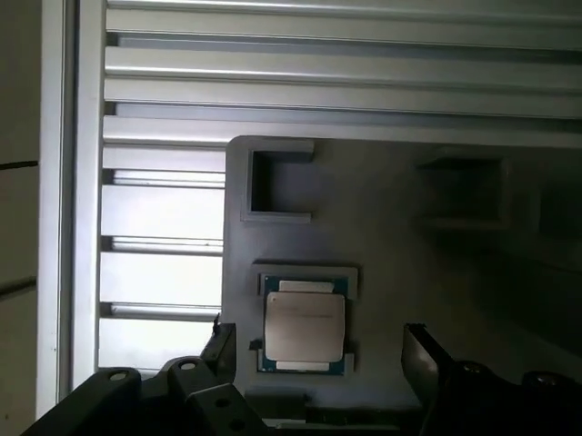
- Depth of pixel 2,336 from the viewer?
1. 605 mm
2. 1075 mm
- 2
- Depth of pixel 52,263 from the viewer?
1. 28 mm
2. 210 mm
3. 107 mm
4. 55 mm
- 2
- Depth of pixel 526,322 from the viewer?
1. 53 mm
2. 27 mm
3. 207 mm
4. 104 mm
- 3
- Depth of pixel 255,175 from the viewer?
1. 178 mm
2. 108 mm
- 1
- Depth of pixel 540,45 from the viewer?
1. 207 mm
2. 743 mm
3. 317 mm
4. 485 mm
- 1
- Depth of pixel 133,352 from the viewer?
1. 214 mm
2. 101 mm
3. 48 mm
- 1
